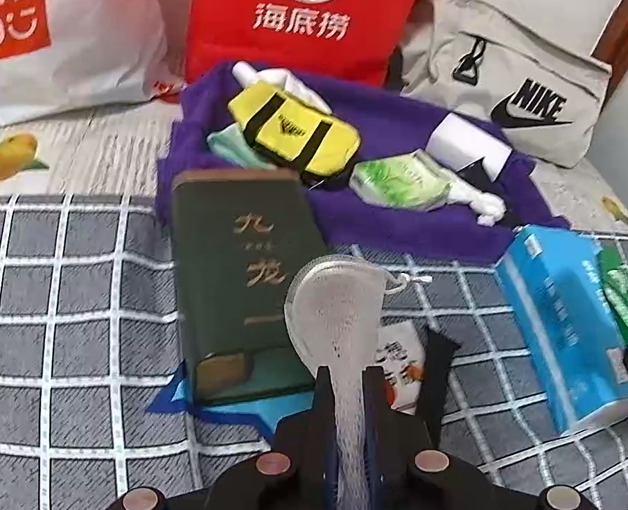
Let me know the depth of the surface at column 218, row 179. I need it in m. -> 0.240 metres.
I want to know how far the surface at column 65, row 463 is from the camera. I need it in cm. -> 17.1 centimetres.
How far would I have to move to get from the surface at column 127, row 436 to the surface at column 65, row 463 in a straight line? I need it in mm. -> 38 millimetres.
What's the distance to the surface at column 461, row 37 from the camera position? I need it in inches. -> 17.4 inches.
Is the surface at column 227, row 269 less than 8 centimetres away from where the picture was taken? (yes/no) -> No.
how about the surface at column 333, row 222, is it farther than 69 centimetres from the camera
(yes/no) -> No.
